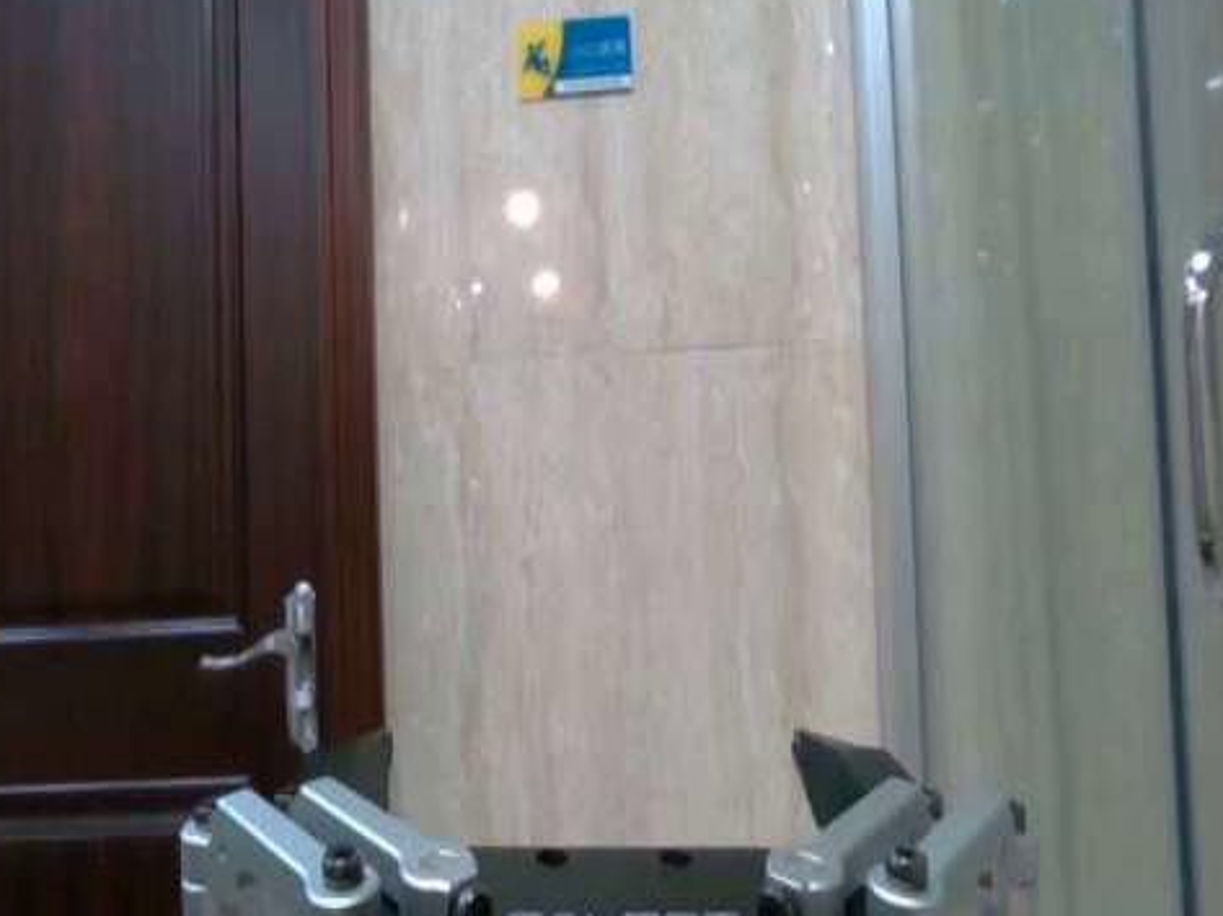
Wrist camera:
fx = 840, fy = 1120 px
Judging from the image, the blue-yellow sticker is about 11.9 centimetres long.
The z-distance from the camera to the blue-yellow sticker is 88.3 centimetres.
